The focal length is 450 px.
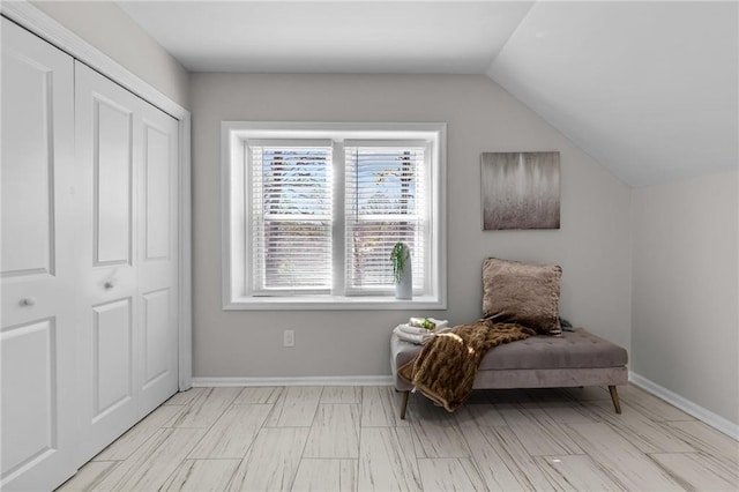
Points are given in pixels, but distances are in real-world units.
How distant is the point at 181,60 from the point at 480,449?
323 centimetres

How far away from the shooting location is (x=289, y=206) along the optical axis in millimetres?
3691

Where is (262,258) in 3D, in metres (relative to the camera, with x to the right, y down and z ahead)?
(-0.89, 0.10, 3.73)

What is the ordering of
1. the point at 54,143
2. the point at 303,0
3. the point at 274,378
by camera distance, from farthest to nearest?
the point at 274,378 > the point at 303,0 > the point at 54,143

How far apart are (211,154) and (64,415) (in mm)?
2037

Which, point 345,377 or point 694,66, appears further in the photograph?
point 345,377

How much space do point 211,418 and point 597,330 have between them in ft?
9.52

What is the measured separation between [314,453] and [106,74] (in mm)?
2296

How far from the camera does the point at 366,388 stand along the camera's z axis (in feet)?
11.1

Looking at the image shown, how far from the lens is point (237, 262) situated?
3598mm

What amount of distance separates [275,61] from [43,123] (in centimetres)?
169

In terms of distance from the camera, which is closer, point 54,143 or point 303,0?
point 54,143

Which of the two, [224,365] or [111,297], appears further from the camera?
[224,365]

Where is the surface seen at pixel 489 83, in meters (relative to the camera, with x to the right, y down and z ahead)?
(0.93, -1.26, 3.47)

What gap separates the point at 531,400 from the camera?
123 inches

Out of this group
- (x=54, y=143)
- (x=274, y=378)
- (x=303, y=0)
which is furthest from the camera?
(x=274, y=378)

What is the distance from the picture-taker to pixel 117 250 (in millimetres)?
2512

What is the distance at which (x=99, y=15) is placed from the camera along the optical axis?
2314 millimetres

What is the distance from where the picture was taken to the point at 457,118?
3.47 m

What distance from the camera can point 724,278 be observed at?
2650 millimetres

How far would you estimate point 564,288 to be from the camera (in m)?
3.50

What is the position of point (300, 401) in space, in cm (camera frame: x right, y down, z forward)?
(-48, 108, 313)

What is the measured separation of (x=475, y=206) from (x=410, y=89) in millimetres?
1030
